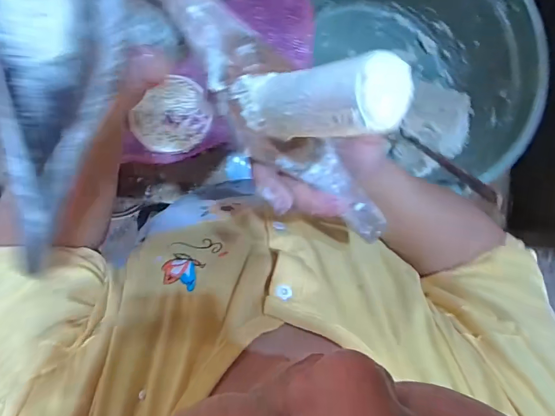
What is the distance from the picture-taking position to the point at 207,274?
29.5 centimetres

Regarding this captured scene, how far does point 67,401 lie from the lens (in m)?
0.21

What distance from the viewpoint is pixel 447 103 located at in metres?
0.66

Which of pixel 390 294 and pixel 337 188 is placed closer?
pixel 337 188

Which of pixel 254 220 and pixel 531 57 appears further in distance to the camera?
pixel 531 57

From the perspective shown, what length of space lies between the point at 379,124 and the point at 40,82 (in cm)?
14.3

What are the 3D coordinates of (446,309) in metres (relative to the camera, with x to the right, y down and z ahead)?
(0.136, 0.081, 0.298)

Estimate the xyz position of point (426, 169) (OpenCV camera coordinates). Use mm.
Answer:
(256, -67, 638)

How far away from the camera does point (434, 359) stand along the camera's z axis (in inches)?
9.64

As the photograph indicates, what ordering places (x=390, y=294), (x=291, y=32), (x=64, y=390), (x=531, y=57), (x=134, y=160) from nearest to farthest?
1. (x=64, y=390)
2. (x=390, y=294)
3. (x=134, y=160)
4. (x=291, y=32)
5. (x=531, y=57)

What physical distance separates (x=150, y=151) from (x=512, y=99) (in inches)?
21.35

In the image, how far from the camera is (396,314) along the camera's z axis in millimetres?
271

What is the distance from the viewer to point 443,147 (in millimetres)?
628

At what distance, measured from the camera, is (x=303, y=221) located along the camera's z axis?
1.158 ft

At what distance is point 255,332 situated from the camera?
0.842ft

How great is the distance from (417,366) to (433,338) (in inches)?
1.04

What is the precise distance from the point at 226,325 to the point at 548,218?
2.021 ft

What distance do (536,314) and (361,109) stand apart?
0.25 metres

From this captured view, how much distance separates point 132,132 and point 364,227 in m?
0.28

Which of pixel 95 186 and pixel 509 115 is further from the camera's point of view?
pixel 509 115

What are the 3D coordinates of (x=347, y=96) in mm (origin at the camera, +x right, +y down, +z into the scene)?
(28, -45, 150)

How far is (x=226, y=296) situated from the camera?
275 millimetres

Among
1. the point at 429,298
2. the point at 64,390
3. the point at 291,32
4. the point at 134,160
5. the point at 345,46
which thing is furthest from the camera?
the point at 345,46
